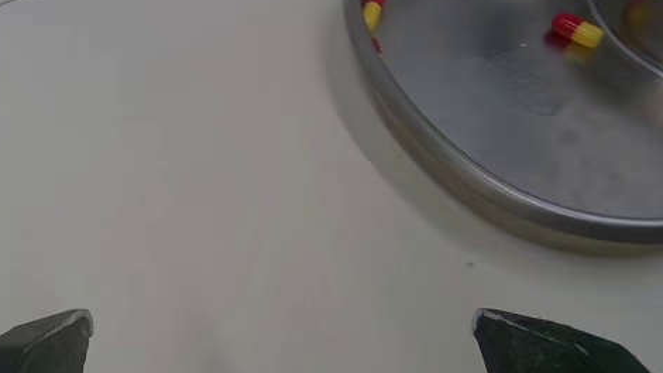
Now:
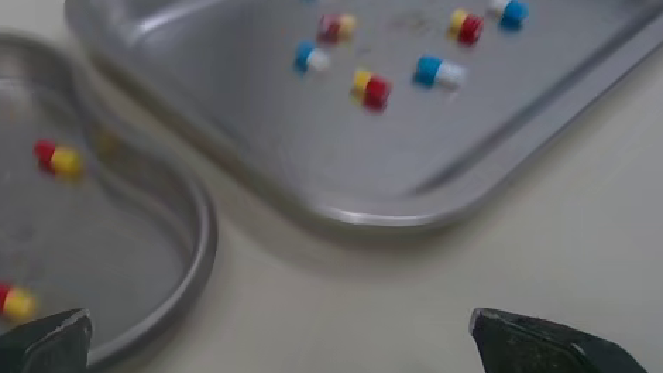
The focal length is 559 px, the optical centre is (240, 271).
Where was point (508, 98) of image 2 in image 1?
out of view
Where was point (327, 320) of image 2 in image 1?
out of view
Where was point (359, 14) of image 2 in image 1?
out of view
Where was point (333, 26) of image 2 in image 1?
out of view
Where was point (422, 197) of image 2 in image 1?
out of view
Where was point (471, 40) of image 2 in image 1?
out of view
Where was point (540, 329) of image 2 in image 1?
on the gripper
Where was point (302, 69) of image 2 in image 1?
out of view
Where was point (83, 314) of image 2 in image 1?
on the gripper
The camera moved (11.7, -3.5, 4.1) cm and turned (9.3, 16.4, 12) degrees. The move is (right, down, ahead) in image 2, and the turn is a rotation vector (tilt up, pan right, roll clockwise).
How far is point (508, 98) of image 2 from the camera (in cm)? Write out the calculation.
Match in image 1: out of view, so can't triangulate
Depth: about 24.4 cm
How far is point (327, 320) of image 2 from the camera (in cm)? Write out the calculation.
Match in image 1: out of view, so can't triangulate
Depth: about 16.8 cm
